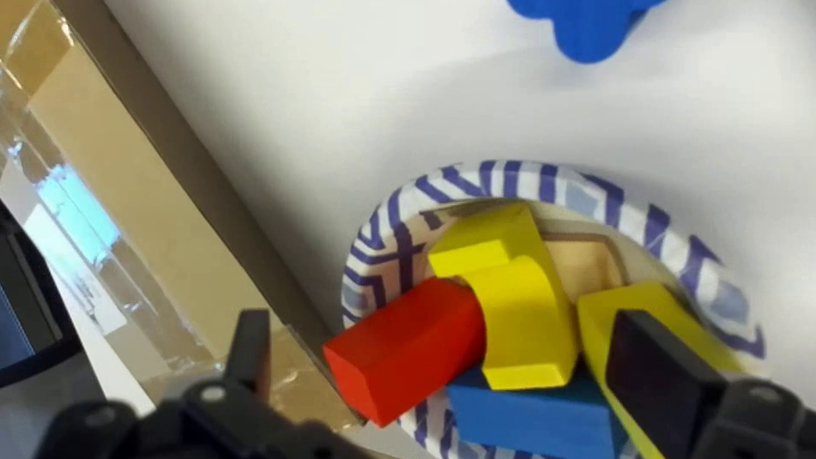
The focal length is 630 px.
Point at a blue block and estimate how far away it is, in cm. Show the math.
Location: (538, 422)
Edges: (446, 391), (617, 420)
Size in the image = √((617 - 446)² + (420 - 391)²) = 173 px
Real size ≈ 6.2 cm
Depth = focal length × real size / size in the image = 630 × 6.2 / 173 = 22.6 cm
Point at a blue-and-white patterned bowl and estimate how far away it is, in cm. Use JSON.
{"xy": [511, 178], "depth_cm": 19.6}
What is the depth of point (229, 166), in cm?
31.7
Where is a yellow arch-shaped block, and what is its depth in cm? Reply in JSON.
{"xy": [528, 328], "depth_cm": 22.8}
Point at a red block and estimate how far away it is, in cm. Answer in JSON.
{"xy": [408, 348], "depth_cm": 23.1}
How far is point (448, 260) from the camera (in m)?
0.227
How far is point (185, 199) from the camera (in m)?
0.255
